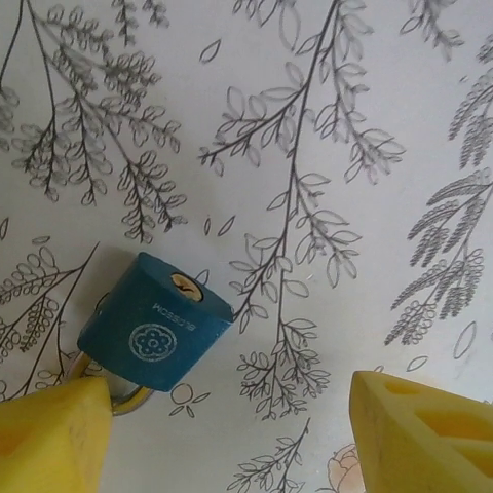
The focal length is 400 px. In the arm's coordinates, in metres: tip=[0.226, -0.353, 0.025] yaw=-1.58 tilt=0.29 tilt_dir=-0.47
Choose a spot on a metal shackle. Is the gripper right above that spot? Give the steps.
Metal shackle: at (130, 395)
Spot straight below the gripper: (223, 375)
Gap right in the picture ≈ -0.023 m
Gap up in the picture ≈ -0.003 m
Picture right, in the arm's axes = (cos(yaw), sin(yaw)) = (cos(-1.58), sin(-1.58)) = (-0.009, -1.000)
Picture up, in the arm's axes = (-sin(yaw), cos(yaw)) = (1.000, -0.009)
Move = gap right · picture right + gap up · picture up = -0.023 · (-0.009, -1.000) + (-0.003) · (1.000, -0.009) = (-0.003, 0.023) m
Target = tip + move = (0.226, -0.353) + (-0.003, 0.023) = (0.223, -0.330) m
Distance to move = √((-0.003)² + 0.023²) = 0.023 m
Lined up (within 0.02 m)? 0.023 ≥ 0.02, so no
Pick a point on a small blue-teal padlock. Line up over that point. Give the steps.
Small blue-teal padlock: at (157, 334)
Spot straight below the gripper: (223, 375)
Gap right in the picture ≈ -0.015 m
Gap up in the picture ≈ 0.018 m
Picture right, in the arm's axes = (cos(yaw), sin(yaw)) = (cos(-1.58), sin(-1.58)) = (-0.009, -1.000)
Picture up, in the arm's axes = (-sin(yaw), cos(yaw)) = (1.000, -0.009)
Move = gap right · picture right + gap up · picture up = -0.015 · (-0.009, -1.000) + 0.018 · (1.000, -0.009) = (0.018, 0.015) m
Target = tip + move = (0.226, -0.353) + (0.018, 0.015) = (0.244, -0.338) m
Distance to move = √(0.018² + 0.015²) = 0.023 m
Lined up already (within 0.02 m)? 0.023 ≥ 0.02, so no
